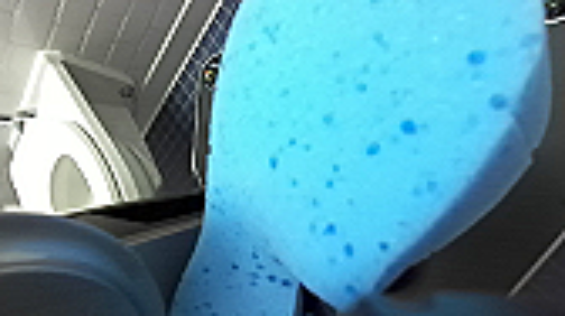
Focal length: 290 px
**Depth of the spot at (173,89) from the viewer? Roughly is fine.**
The camera is 105 cm from the spot at (173,89).

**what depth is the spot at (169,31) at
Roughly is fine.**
Looks like 95 cm.

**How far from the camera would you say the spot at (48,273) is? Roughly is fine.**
9 cm or so.

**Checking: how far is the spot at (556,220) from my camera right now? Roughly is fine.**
Approximately 33 cm.

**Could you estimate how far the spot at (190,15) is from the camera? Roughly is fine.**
Roughly 95 cm from the viewpoint.

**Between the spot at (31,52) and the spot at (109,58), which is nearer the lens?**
The spot at (31,52) is the nearer one.

